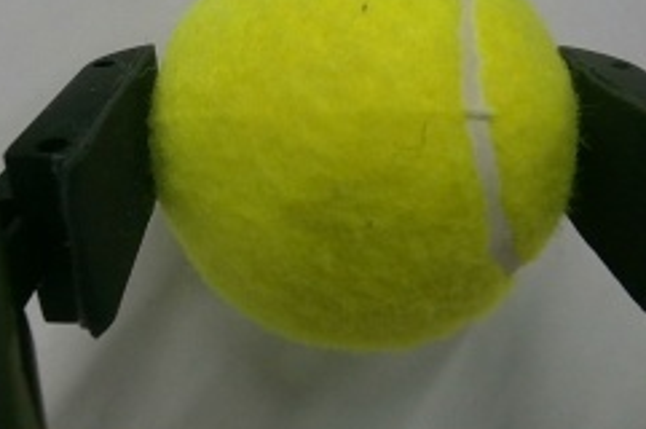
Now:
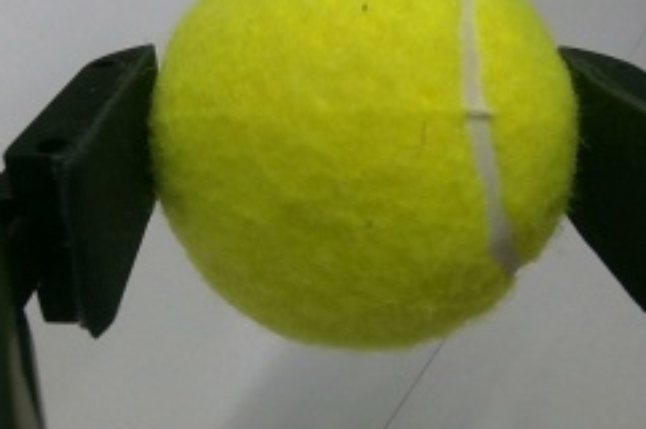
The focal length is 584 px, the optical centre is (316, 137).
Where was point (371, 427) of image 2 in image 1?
out of view
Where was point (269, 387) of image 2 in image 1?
out of view
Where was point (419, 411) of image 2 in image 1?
out of view
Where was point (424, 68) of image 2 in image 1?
moved
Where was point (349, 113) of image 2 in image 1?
moved
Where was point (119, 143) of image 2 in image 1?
on the gripper
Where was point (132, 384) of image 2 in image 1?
out of view
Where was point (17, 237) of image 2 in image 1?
on the gripper
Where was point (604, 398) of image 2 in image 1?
out of view
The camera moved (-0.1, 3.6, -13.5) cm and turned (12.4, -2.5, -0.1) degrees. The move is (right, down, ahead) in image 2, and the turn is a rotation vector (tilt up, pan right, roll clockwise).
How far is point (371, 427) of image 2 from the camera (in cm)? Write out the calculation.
Match in image 1: out of view, so can't triangulate
Depth ≈ 19.6 cm
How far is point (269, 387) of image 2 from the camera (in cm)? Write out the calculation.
Match in image 1: out of view, so can't triangulate
Depth ≈ 20.0 cm
